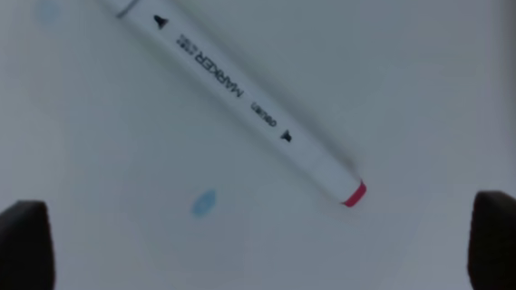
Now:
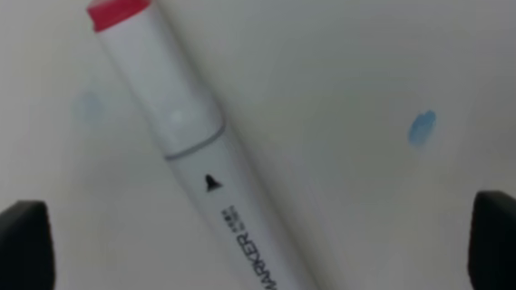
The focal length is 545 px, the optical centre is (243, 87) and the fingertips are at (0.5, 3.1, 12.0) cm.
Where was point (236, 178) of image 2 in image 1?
[177, 14]
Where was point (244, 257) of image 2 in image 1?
[205, 71]
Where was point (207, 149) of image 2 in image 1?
out of view
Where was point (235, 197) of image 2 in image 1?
[181, 27]
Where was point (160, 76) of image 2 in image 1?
out of view
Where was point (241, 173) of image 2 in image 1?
[178, 8]
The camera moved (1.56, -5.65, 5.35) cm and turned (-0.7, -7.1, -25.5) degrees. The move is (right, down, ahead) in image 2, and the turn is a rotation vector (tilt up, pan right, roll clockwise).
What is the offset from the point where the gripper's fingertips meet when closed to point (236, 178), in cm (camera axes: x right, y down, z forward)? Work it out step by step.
Same point in image 1: (177, 14)
Lens distortion: small
With the camera's turn undone = (177, 14) rotated by (0.7, 7.1, 25.5) degrees = (282, 1)
Disparity in y = 1 − 178 = -177 px
Pixels from centre = 1 − 87 = -86 px
Depth = (focal length × move down − pixels from centre × move ahead) ÷ disparity = (545 × (-5.65) − (-86) × 5.35) ÷ (-177) = (-3079.25 − (-460.1)) ÷ (-177) = -2619.15 ÷ (-177) = 14.8 cm
Right of the camera = (x − centre x) × depth ÷ focal length = (236 − 243) × 14.8 ÷ 545 = -0.2 cm
Down from the camera = (y − centre y) × depth ÷ focal length = (178 − 87) × 14.8 ÷ 545 = 2.5 cm
Offset = (right, down, depth) − fingertips = (-0.2, 2.5, 14.8) − (0.5, 3.1, 12.0) = (-0.7, -0.6, 2.8) cm
Would the fingertips close on that exact spot? no
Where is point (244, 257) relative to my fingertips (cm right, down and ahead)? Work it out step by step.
Same point in image 1: (205, 71)
Lens distortion: small
With the camera's turn undone = (205, 71) rotated by (0.7, 7.1, 25.5) degrees = (282, 65)
Disparity in y = 65 − 257 = -192 px
Pixels from centre = 65 − 87 = -22 px
Depth = (focal length × move down − pixels from centre × move ahead) ÷ disparity = (545 × (-5.65) − (-22) × 5.35) ÷ (-192) = (-3079.25 − (-117.7)) ÷ (-192) = -2961.55 ÷ (-192) = 15.4 cm
Right of the camera = (x − centre x) × depth ÷ focal length = (244 − 243) × 15.4 ÷ 545 = 0.0 cm
Down from the camera = (y − centre y) × depth ÷ focal length = (257 − 87) × 15.4 ÷ 545 = 4.8 cm
Offset = (right, down, depth) − fingertips = (0.0, 4.8, 15.4) − (0.5, 3.1, 12.0) = (-0.5, 1.7, 3.4) cm
Would the fingertips close on that exact spot? no
